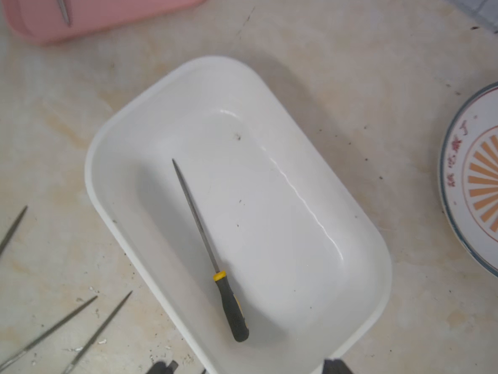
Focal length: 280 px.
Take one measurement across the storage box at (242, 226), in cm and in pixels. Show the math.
Actual size ≈ 16.5 cm
Endpoints: (153, 294), (326, 163)
Size in the image = sqrt((326 - 153)^2 + (294 - 163)^2) = 217 px
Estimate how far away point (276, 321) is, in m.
0.26
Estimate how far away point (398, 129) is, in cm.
29.8
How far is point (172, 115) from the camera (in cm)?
25.9
